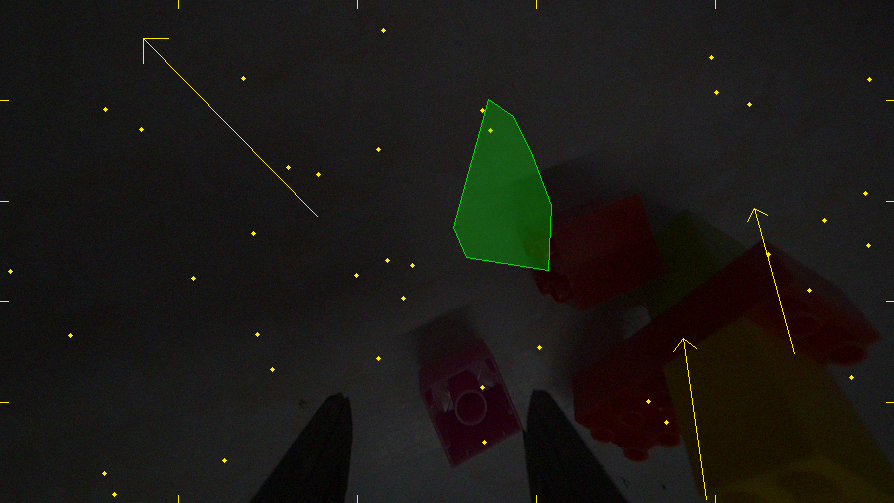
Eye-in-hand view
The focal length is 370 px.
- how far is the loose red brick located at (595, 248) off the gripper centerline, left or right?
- 6.3 cm to the right.
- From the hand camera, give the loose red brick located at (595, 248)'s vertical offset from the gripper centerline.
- 1.0 cm up.
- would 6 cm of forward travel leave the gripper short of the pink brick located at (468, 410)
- No.
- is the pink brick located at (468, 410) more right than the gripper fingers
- Yes.
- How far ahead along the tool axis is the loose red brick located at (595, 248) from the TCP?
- Around 6.0 cm.
